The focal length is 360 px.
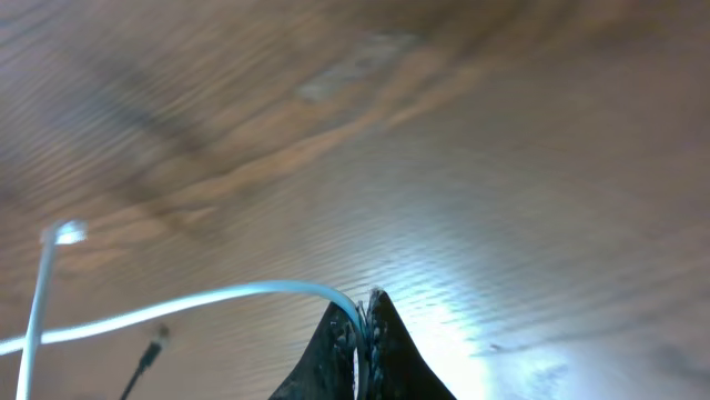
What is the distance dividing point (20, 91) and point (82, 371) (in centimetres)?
27.1

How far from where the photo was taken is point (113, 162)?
299mm

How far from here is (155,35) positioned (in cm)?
26.8

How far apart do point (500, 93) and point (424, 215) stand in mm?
85

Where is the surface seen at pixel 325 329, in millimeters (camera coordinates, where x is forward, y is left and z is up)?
(76, 6, -28)

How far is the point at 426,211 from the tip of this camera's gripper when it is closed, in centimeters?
14.8

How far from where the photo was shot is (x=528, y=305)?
223mm

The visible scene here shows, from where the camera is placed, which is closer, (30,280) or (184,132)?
(184,132)

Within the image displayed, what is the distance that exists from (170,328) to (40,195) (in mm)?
176

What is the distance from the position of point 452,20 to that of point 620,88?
0.322 feet

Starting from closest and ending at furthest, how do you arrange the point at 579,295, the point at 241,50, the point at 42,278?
the point at 579,295 < the point at 241,50 < the point at 42,278

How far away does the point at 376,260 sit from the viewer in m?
0.247

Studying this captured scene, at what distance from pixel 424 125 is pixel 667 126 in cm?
12.7

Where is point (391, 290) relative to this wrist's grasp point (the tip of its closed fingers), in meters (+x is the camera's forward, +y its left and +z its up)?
(0.153, -0.027, -0.029)

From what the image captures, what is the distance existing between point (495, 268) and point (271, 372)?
0.634ft

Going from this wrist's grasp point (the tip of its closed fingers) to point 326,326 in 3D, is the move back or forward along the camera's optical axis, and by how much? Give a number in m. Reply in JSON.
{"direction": "back", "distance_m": 0.018}

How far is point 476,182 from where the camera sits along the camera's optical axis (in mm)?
220

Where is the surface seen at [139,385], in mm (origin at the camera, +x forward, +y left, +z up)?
(335, 200, -175)

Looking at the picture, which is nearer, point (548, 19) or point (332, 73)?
point (548, 19)

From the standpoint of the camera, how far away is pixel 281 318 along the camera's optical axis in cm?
27.7

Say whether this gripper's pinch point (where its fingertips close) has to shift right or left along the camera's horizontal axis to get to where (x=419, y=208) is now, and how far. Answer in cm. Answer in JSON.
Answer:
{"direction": "right", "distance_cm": 4.4}

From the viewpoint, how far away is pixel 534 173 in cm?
21.0

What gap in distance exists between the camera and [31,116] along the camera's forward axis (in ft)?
1.039

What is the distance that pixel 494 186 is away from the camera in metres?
0.218

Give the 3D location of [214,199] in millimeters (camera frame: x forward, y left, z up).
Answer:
(276, 105, -1)

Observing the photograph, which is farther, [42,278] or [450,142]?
[42,278]

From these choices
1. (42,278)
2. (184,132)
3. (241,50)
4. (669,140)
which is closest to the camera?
(669,140)
